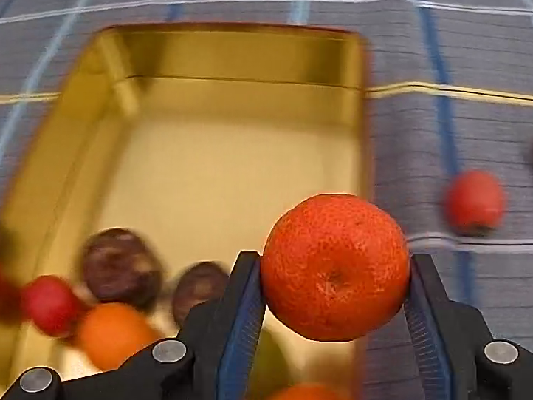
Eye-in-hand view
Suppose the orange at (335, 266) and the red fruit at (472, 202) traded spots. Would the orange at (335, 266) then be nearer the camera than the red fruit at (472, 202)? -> no
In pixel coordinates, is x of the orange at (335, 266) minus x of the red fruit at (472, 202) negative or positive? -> negative
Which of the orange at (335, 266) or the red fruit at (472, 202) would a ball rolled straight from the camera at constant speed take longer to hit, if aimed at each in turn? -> the red fruit
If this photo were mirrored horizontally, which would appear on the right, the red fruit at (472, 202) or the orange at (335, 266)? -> the orange
